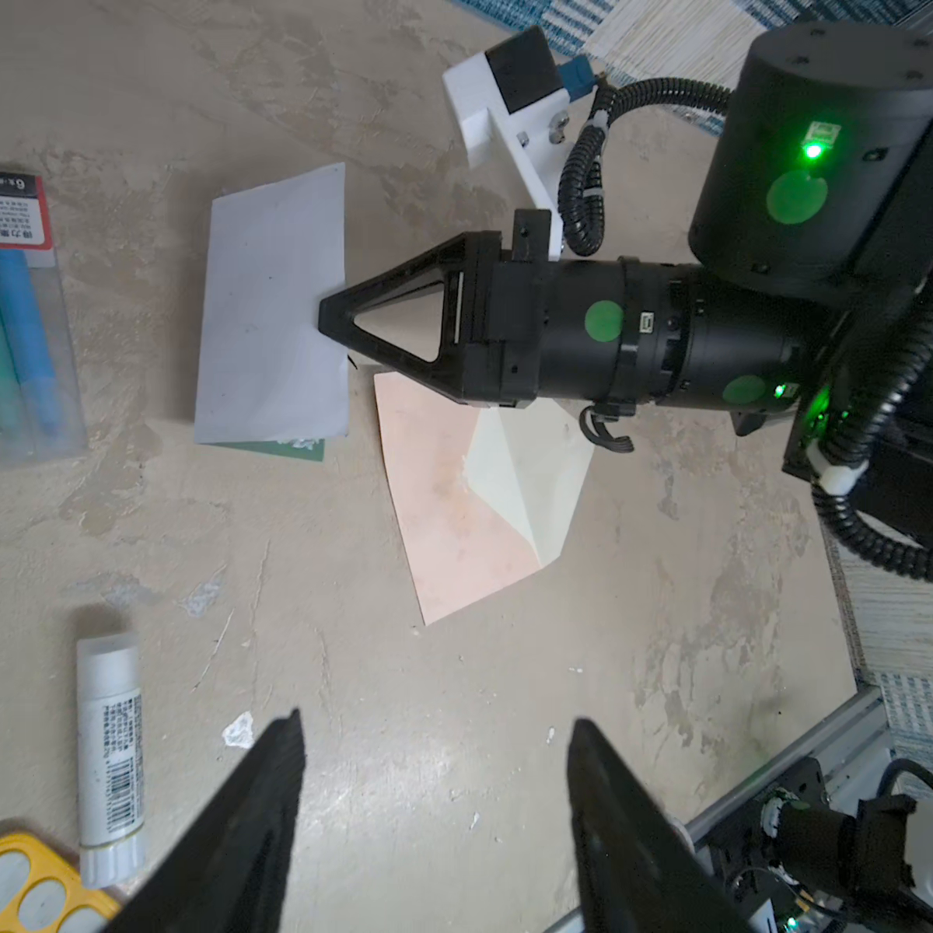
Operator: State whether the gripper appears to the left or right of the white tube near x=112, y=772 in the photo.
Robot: right
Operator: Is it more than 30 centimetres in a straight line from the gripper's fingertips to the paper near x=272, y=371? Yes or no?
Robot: no
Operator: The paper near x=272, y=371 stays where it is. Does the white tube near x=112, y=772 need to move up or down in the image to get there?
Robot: up
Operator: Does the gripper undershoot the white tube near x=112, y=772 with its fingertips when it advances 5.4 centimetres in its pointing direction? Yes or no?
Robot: yes
